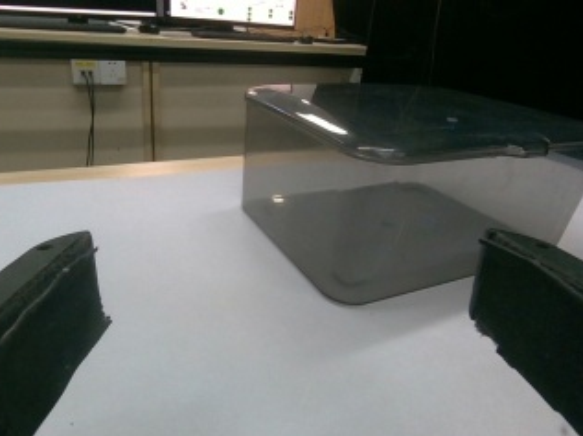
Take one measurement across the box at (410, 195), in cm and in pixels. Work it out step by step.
Actual size ≈ 25.7 cm
Opposite edges: (244, 190), (580, 201)
Size in pixels = sqrt((580 - 244)^2 + (201 - 190)^2) = 336 px
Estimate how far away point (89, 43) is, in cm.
119.8
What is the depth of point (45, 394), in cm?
7.0
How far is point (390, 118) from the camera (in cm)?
25.1
